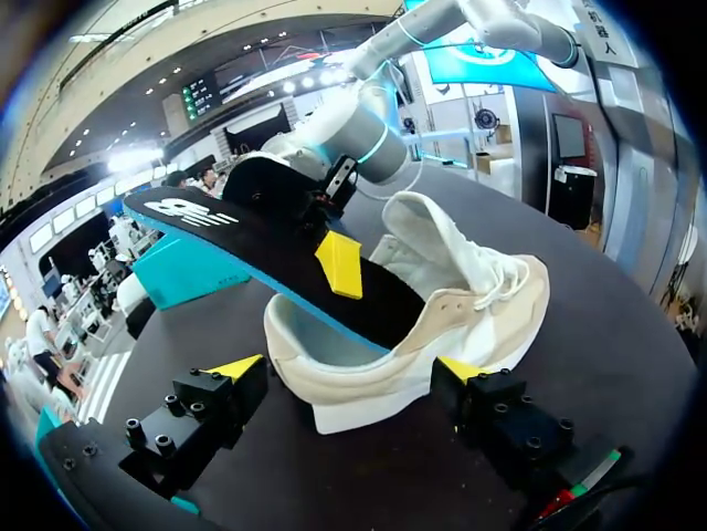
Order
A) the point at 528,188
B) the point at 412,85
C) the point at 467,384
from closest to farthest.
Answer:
the point at 467,384 → the point at 528,188 → the point at 412,85

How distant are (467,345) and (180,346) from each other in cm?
42.9

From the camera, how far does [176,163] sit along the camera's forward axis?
4889mm

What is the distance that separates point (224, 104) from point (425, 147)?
5.389m

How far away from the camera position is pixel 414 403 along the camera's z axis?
7.05 inches

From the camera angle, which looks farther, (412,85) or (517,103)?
(412,85)

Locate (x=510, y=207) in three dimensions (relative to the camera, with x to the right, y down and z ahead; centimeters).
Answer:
(36.0, -14.4, 42.3)

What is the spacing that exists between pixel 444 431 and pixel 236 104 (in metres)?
7.091

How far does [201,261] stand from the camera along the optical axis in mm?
401

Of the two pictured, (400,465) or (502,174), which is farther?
(502,174)

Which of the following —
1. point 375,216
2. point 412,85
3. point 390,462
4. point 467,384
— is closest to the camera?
point 467,384

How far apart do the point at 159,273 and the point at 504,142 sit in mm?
3205

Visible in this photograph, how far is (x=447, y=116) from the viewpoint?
338.7 cm

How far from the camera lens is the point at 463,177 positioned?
2.162ft

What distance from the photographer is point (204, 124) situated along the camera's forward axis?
4.574 m

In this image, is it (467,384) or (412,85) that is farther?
(412,85)

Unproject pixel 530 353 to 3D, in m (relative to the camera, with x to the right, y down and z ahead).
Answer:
(0.181, 0.083, 0.173)

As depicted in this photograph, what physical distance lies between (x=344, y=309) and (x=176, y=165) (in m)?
7.678

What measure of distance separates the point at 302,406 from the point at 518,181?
215.4 centimetres

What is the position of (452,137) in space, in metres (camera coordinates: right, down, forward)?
(1.039, -1.368, 1.951)

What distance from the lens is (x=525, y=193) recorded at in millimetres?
1506

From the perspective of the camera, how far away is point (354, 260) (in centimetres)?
14.5

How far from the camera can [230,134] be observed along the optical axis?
4.987 meters
